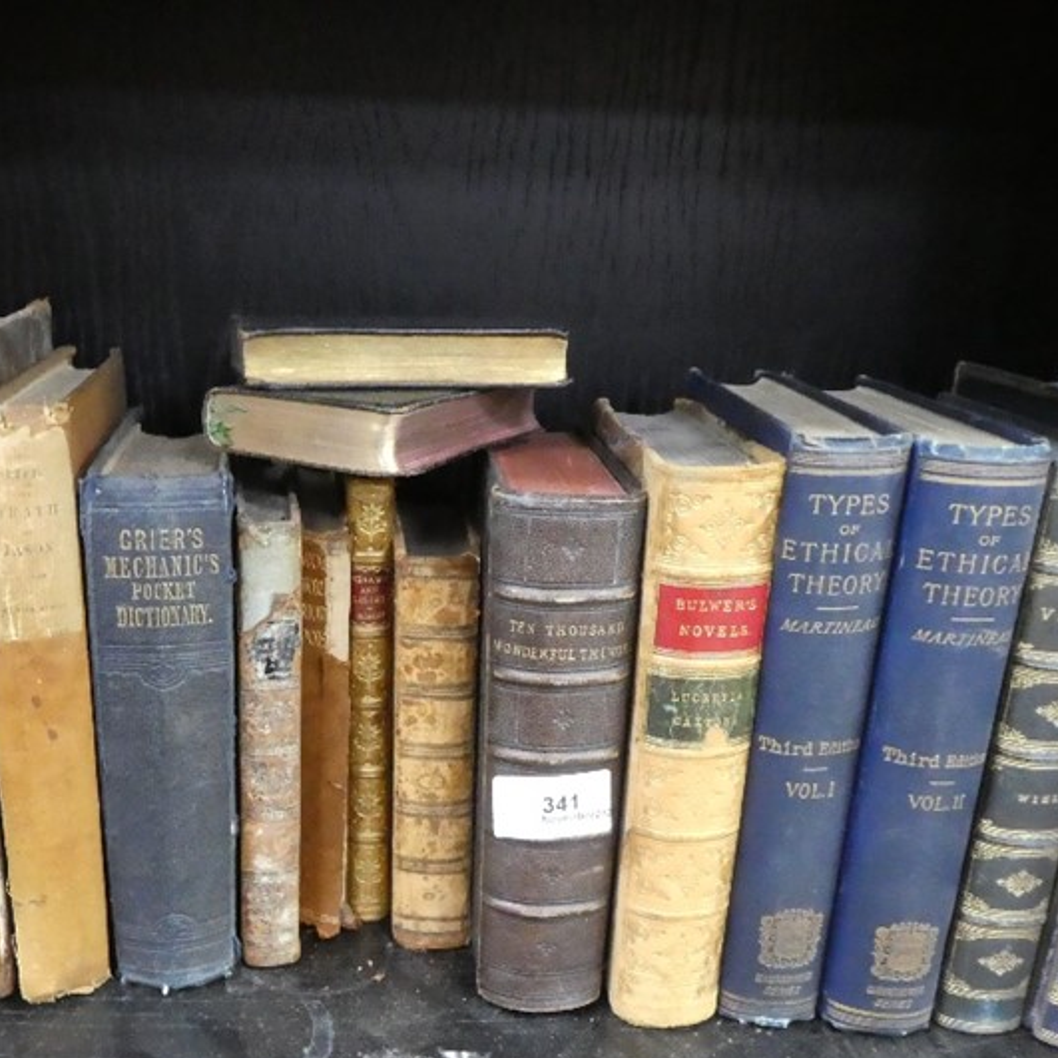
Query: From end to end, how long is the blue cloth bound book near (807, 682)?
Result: around 19.9 cm
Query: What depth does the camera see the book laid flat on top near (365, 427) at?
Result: around 54.1 cm
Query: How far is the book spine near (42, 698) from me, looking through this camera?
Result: around 53.9 cm
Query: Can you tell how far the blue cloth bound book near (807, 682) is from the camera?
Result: around 53.9 cm
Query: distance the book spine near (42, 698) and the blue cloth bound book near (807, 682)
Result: around 24.2 cm
